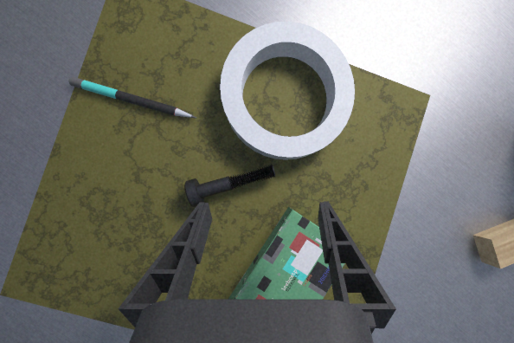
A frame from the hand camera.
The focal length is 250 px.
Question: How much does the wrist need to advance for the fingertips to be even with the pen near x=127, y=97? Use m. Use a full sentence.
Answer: Along where the gripper points, the separation between its tips and the pen near x=127, y=97 is 0.097 m.

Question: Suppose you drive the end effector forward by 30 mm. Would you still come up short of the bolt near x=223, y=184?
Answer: Yep.

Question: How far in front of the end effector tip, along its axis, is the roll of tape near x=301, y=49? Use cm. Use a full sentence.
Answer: Depth-wise, along the approach, the roll of tape near x=301, y=49 lies in front of the fingers by 12.9 cm.

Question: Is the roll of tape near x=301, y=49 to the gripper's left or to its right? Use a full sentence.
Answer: For alignment with the roll of tape near x=301, y=49, the direction of travel is right.

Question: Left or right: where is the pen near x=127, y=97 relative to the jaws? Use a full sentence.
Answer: To center on the pen near x=127, y=97, the arm must translate left.

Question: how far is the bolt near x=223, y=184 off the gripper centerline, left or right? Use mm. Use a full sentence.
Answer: Centering the tool tip on the bolt near x=223, y=184 calls for a sideways translation of 36 mm to the left.

